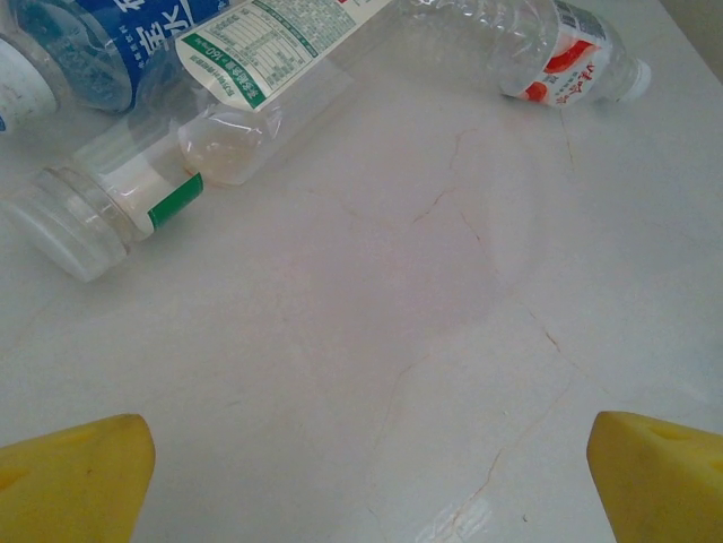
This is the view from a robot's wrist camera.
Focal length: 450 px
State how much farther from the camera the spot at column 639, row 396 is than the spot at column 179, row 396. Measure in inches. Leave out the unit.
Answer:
3.7
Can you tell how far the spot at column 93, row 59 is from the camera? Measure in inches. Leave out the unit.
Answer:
7.0
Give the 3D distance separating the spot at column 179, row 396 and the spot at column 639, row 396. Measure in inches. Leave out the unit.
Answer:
10.6
